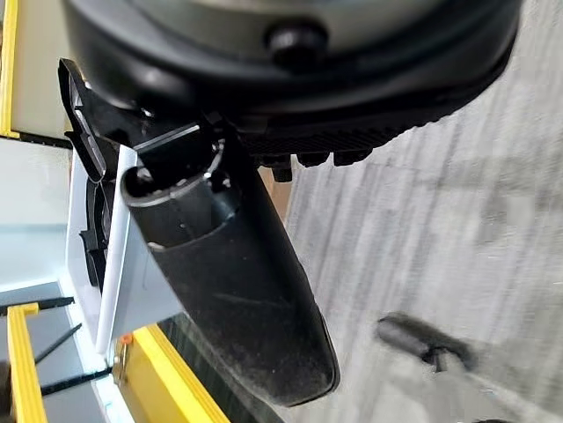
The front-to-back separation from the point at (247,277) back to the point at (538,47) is 406mm.
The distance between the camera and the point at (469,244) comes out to 535mm.
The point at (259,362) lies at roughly 70mm from the camera.
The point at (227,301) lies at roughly 62mm from the camera.
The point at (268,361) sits 70mm from the camera.
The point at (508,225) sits 496mm from the camera.
